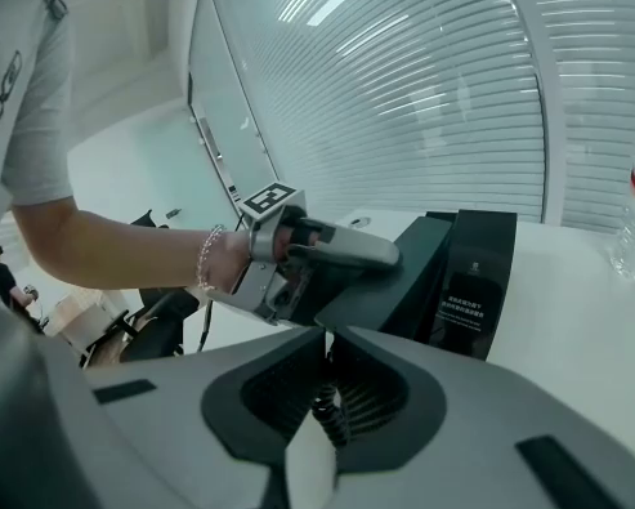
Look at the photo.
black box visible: Yes.
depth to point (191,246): 8 inches.
